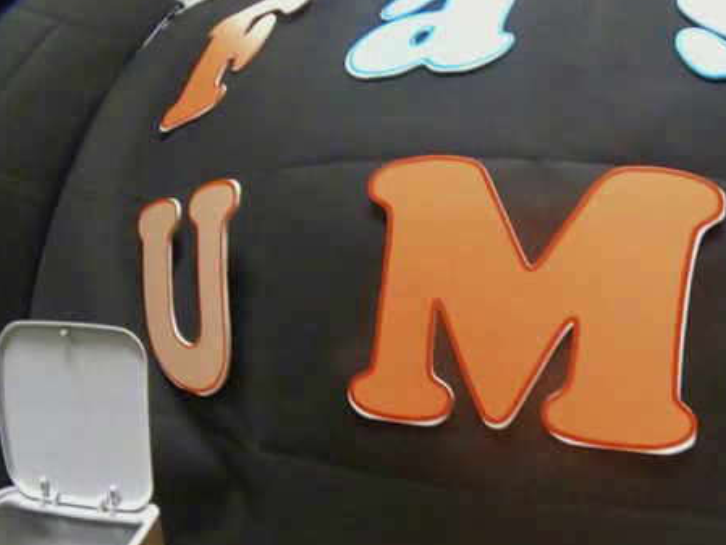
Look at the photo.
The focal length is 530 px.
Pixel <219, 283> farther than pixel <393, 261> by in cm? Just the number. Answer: 10.0
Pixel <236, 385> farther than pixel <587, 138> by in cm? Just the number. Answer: 16.3
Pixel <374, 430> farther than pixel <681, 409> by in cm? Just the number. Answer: 15.2
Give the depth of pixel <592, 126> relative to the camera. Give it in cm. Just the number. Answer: 48.3
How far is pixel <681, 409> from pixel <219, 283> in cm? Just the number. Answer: 55.2
